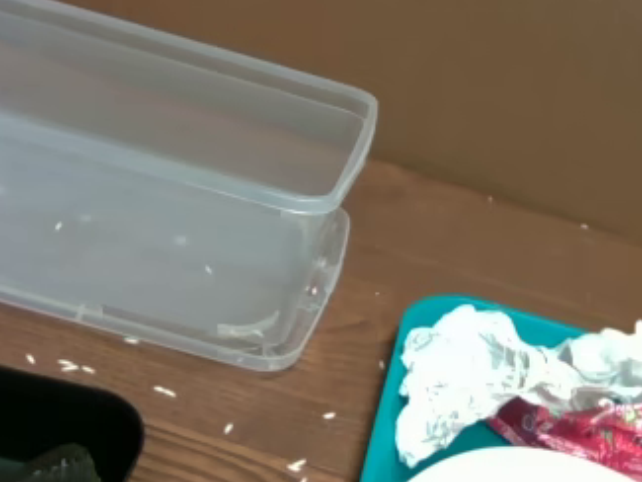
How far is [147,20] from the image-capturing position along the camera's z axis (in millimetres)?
635

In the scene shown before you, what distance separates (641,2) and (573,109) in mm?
102

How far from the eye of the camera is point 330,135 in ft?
1.51

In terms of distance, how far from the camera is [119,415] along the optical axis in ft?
0.84

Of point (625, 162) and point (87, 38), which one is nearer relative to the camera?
point (87, 38)

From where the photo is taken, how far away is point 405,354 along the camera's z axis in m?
0.35

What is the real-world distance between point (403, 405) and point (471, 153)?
13.16 inches

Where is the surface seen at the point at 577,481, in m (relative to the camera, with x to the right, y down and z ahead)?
(0.122, 0.114, 0.289)

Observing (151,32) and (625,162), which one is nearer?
(151,32)

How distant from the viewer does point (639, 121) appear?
0.54 m

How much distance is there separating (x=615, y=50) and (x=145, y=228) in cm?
41.6

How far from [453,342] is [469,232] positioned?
7.69 inches

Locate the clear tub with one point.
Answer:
(14, 194)

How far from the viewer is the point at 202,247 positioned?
1.069 feet

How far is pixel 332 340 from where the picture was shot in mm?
380

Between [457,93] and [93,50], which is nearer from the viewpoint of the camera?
[93,50]

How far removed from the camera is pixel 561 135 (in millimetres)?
566

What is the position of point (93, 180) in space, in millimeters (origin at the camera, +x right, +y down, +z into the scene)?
(-103, -28, 313)
